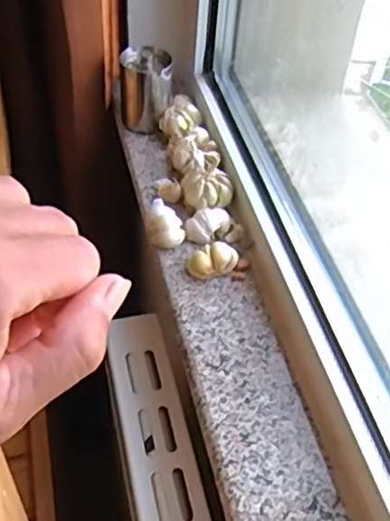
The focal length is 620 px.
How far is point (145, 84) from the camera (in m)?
0.72
